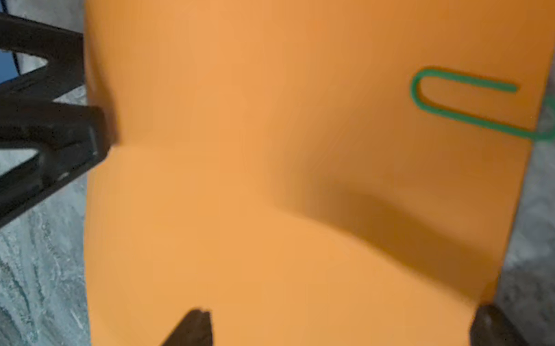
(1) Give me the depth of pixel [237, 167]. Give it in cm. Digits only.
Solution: 12.7
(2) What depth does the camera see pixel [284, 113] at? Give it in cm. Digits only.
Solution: 11.0
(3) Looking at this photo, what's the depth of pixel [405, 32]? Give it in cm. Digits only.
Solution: 8.3
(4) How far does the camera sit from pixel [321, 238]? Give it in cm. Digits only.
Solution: 11.7
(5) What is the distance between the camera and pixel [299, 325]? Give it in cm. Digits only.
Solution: 13.3
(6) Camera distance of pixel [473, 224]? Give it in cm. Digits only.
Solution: 9.0
